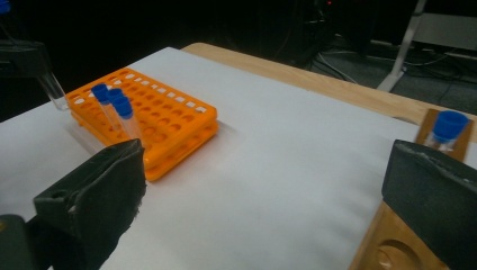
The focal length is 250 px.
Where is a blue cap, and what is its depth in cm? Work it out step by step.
Position in the image: (451, 122)
Opposite edges: (438, 140), (456, 113)
Size in pixels = √((456 - 438)² + (140 - 113)²) = 32 px
Physical size ≈ 2.1 cm
Depth = focal length × physical size / size in pixels = 250 × 2.1 / 32 = 16.4 cm
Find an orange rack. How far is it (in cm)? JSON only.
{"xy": [176, 119], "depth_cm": 32.0}
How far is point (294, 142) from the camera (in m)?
0.336
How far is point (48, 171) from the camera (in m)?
0.337
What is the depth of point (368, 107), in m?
0.410
